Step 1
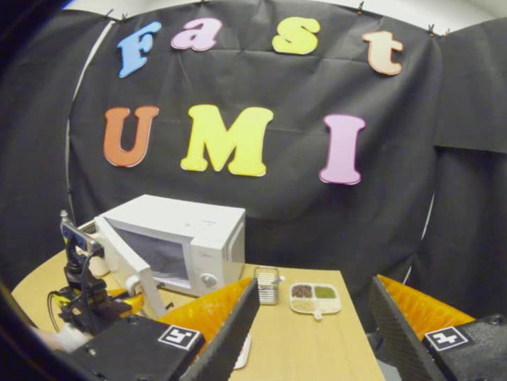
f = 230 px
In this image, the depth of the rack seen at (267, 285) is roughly 26 inches.
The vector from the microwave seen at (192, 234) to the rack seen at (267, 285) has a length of 11 inches.
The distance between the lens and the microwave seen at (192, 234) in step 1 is 23 inches.
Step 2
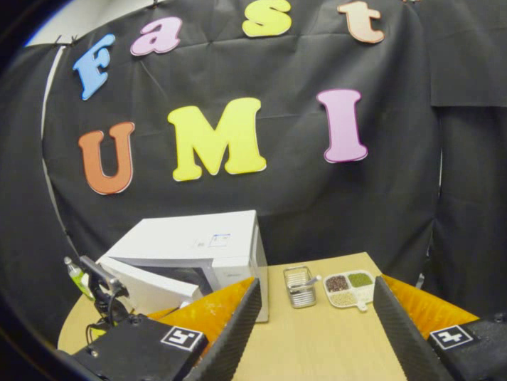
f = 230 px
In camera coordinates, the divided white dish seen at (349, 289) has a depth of 22 inches.
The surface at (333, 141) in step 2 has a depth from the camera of 31 inches.
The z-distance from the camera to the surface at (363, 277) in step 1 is 36 inches.
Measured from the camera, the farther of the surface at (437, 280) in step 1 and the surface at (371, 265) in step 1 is the surface at (371, 265) in step 1.
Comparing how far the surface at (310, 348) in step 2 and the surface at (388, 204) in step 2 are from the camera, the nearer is the surface at (310, 348) in step 2.
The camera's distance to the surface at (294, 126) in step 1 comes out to 35 inches.
